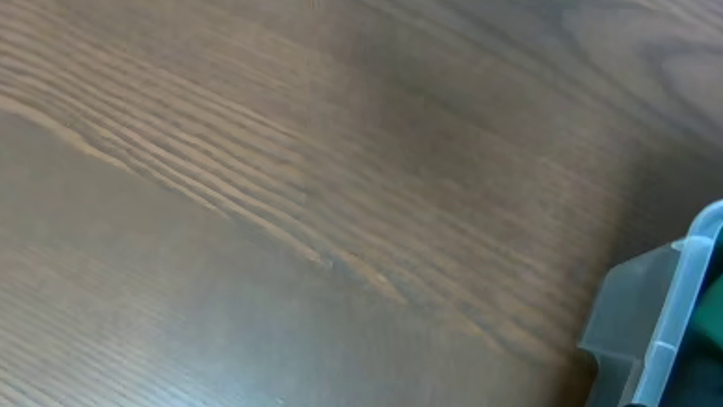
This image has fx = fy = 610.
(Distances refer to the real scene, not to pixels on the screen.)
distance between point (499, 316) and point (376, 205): 0.117 meters
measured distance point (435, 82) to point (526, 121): 0.074 meters
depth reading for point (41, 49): 0.450 meters
